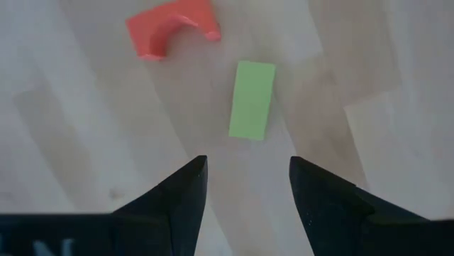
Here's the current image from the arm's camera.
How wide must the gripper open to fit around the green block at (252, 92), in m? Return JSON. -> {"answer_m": 0.028}
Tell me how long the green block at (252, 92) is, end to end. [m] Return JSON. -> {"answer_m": 0.059}
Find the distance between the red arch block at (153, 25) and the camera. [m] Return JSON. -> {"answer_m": 0.161}
